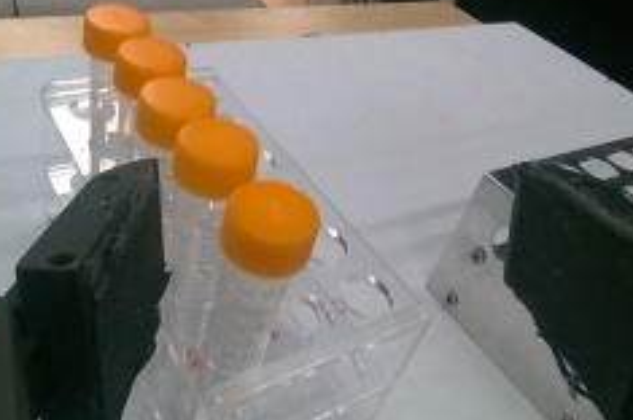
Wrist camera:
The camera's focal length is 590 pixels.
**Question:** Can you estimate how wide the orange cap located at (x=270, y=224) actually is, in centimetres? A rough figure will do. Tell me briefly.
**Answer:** About 2 centimeters.

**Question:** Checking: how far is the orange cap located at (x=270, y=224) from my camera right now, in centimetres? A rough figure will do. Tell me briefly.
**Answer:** Roughly 12 centimeters from the viewpoint.

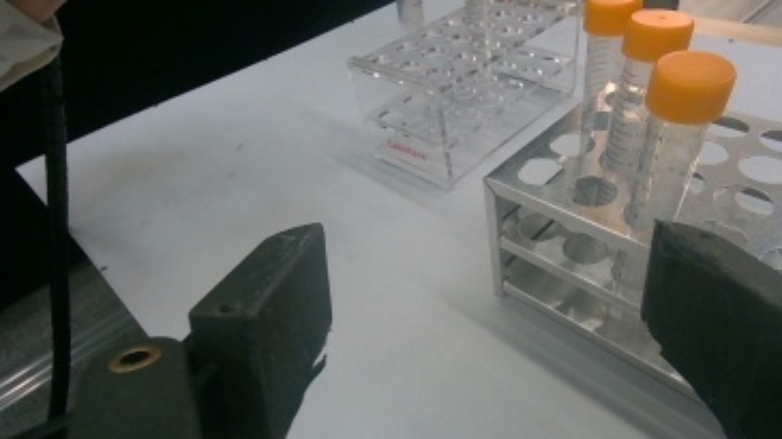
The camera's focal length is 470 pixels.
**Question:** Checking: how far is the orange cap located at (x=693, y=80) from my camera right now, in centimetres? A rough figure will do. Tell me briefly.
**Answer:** Roughly 12 centimeters from the viewpoint.

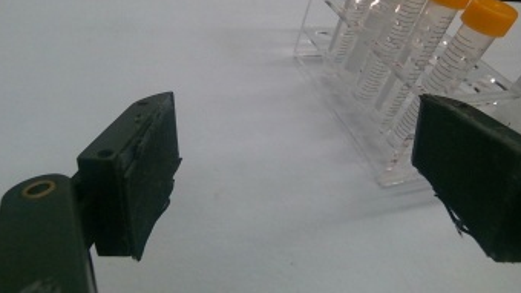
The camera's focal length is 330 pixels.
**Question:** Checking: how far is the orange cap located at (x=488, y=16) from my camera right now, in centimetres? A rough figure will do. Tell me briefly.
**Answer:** Roughly 15 centimeters from the viewpoint.

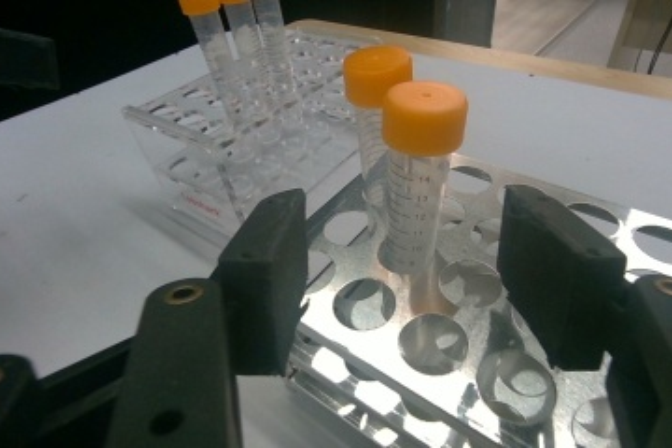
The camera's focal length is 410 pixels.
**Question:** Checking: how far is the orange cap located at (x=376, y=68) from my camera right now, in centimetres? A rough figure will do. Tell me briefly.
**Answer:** Roughly 12 centimeters from the viewpoint.

